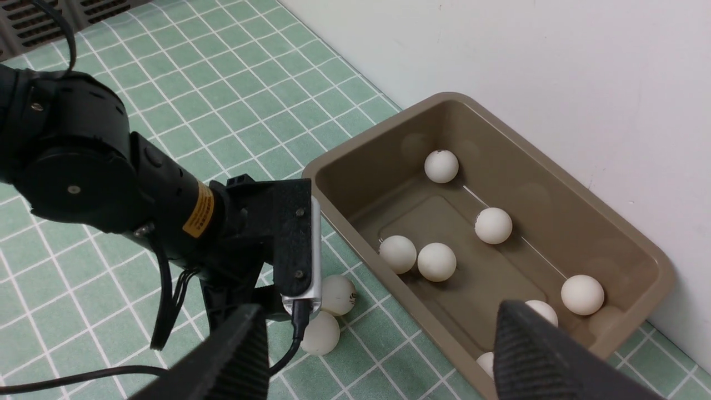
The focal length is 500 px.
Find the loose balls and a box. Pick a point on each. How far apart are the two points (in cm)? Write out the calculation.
Loose balls: pixel (338, 295), depth ~ 50.6 cm
Box: pixel (627, 239), depth ~ 47.9 cm
Gap in the image plane ~ 28.2 cm
Depth gap = 50.6 - 47.9 = 2.7 cm
Distance = sqrt(gap in the image plane**2 + depth gap**2) = sqrt(28.2**2 + 2.7**2) = 28.3 cm
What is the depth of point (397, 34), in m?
0.636
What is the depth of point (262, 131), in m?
0.662
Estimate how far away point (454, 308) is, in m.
0.528
